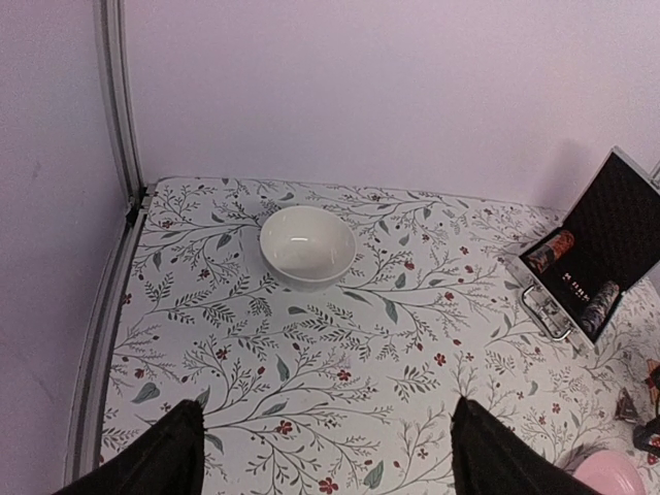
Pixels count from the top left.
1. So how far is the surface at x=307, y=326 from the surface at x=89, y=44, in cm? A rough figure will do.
Approximately 45 cm
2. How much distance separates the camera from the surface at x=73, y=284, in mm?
Approximately 354 mm
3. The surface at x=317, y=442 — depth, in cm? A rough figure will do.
Approximately 32 cm
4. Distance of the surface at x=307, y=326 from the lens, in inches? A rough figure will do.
Approximately 16 in
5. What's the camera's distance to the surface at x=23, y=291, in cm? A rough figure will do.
Approximately 25 cm
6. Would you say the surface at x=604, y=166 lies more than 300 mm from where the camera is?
Yep
